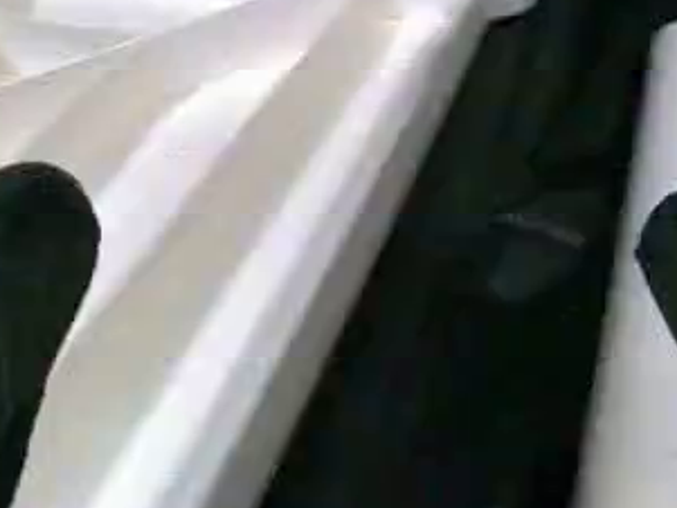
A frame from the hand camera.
<question>I want to know how far point (12, 246) is from the camera.
(A) 0.08 metres (B) 0.21 metres (C) 0.13 metres</question>
<answer>A</answer>
<question>I want to know how far point (23, 327) is from the camera.
(A) 0.08 metres (B) 0.41 metres (C) 0.14 metres (D) 0.24 metres</question>
<answer>A</answer>
<question>I want to know how far point (664, 365) is from the camera.
(A) 0.29 metres (B) 0.52 metres (C) 0.93 metres (D) 1.68 metres</question>
<answer>A</answer>
<question>I want to know how far point (57, 194) is from the camera.
(A) 0.09 metres (B) 0.15 metres (C) 0.05 metres (D) 0.24 metres</question>
<answer>A</answer>
<question>How far is it from point (664, 365) over to point (57, 194)?
(A) 0.24 metres (B) 0.40 metres</question>
<answer>A</answer>
